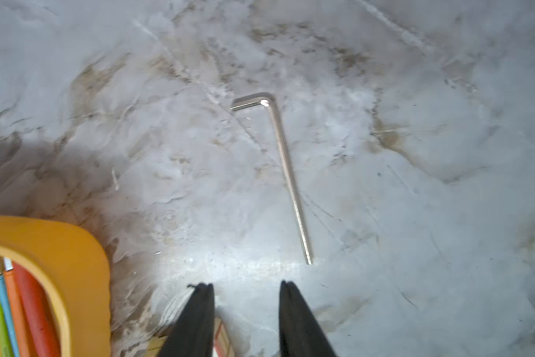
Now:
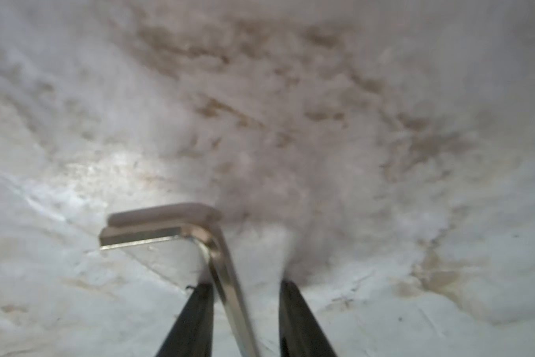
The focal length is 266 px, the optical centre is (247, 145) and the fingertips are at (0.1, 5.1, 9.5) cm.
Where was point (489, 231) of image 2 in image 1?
[399, 102]
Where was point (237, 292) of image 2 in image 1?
[284, 148]
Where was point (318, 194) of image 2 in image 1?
[313, 85]
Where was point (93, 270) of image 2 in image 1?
[223, 132]
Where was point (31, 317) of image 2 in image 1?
[189, 168]
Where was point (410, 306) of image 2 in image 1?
[381, 162]
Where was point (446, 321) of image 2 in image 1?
[410, 178]
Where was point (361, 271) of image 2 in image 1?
[344, 132]
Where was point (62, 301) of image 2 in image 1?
[205, 155]
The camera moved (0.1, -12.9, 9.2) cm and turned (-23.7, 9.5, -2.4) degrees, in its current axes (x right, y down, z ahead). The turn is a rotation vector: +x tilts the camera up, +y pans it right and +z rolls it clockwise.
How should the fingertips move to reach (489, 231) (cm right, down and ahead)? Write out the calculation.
In image 1: (399, 102)
Lens distortion: small
With the camera's turn undone = (399, 102) rotated by (23.7, -9.5, 2.4) degrees = (367, -11)
Shift in y = -11 - 231 = -242 px
Pixels from centre = -11 - 145 = -156 px
Depth = (focal length * move down - pixels from centre * move ahead) / shift = (266 * (-12.9) - (-156) * 9.2) / (-242) = (-3431.4 - (-1435.2)) / (-242) = -1996.2 / (-242) = 8.2 cm
Right of the camera ≈ 7.6 cm
Down from the camera ≈ 2.5 cm
From the fingertips = (right, down, depth) - fingertips = (7.6, 2.5, 8.2) - (0.1, 5.1, 9.5) = (7.5, -2.6, -1.3) cm
Between the fingers? no
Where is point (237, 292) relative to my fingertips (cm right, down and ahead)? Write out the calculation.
In image 1: (284, 148)
Lens distortion: small
With the camera's turn undone = (284, 148) rotated by (23.7, -9.5, 2.4) degrees = (243, 33)
Shift in y = 33 - 292 = -259 px
Pixels from centre = 33 - 145 = -112 px
Depth = (focal length * move down - pixels from centre * move ahead) / shift = (266 * (-12.9) - (-112) * 9.2) / (-259) = (-3431.4 - (-1030.4)) / (-259) = -2401 / (-259) = 9.3 cm
Right of the camera ≈ -0.3 cm
Down from the camera ≈ 4.8 cm
From the fingertips = (right, down, depth) - fingertips = (-0.3, 4.8, 9.3) - (0.1, 5.1, 9.5) = (-0.4, -0.3, -0.2) cm
Between the fingers? yes
